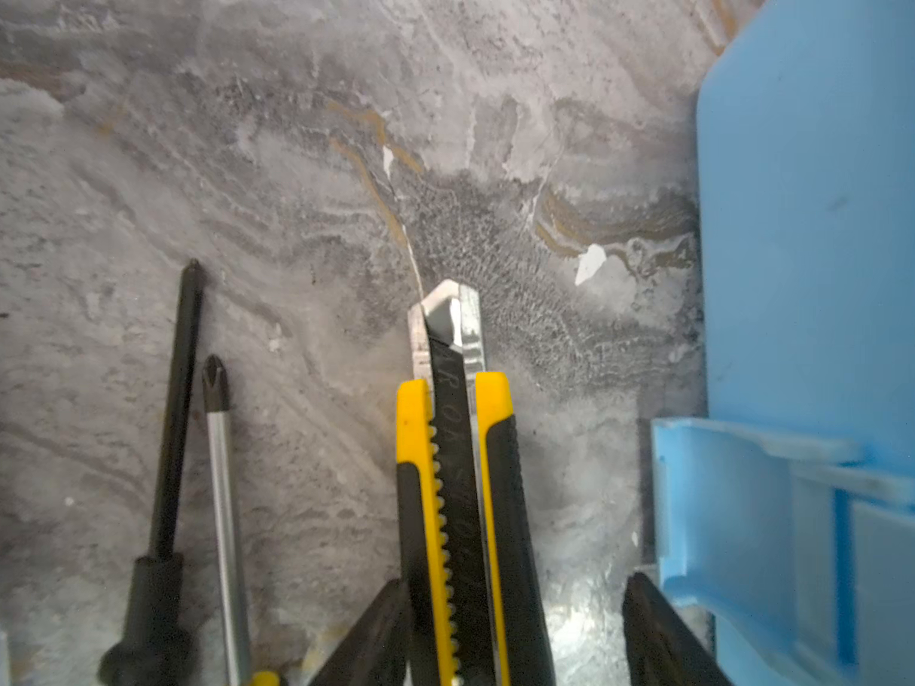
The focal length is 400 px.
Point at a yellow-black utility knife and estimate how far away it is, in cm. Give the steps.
Location: (478, 651)
Edges: (399, 510), (523, 496)
Size in pixels = √((523 - 399)² + (510 - 496)²) = 125 px
True size ≈ 3.0 cm
Distance = focal length · true size / size in pixels = 400 · 3.0 / 125 = 9.6 cm
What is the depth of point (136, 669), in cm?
8.7
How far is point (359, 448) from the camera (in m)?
0.108
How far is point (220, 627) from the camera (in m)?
0.102
